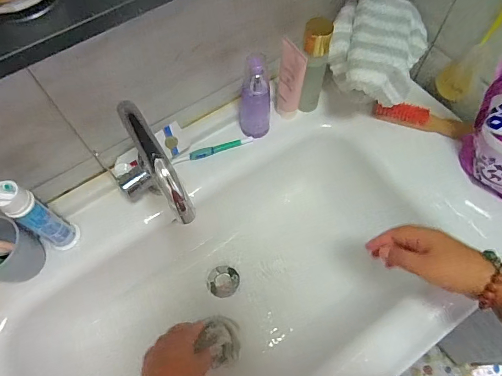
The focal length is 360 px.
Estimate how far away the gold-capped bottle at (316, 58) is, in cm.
58.3
